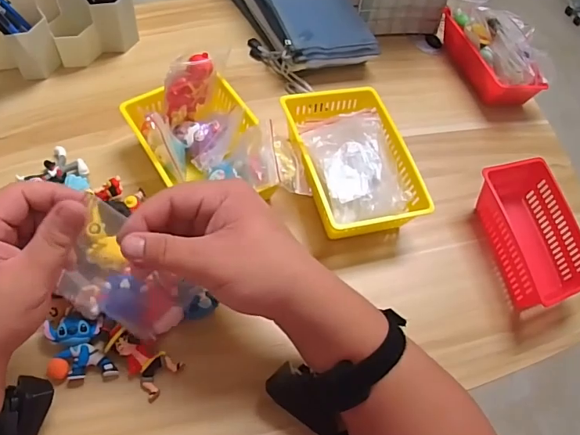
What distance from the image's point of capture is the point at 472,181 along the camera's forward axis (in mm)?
570

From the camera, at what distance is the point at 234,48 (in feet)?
1.983

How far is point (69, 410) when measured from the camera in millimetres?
367

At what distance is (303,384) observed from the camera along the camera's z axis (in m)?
0.374

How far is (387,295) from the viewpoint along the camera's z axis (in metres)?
0.485

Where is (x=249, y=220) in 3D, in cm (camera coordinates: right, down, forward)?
(-2.7, 0.2, 32.7)

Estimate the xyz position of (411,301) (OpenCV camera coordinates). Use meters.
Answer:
(0.130, 0.080, 0.487)

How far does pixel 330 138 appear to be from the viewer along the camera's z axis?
0.475 meters

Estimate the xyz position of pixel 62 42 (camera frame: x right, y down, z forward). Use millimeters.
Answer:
(-261, -228, 526)

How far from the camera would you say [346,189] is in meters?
0.469

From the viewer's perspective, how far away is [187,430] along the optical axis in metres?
0.378

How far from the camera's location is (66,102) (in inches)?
20.71

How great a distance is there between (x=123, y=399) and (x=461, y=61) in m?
0.620
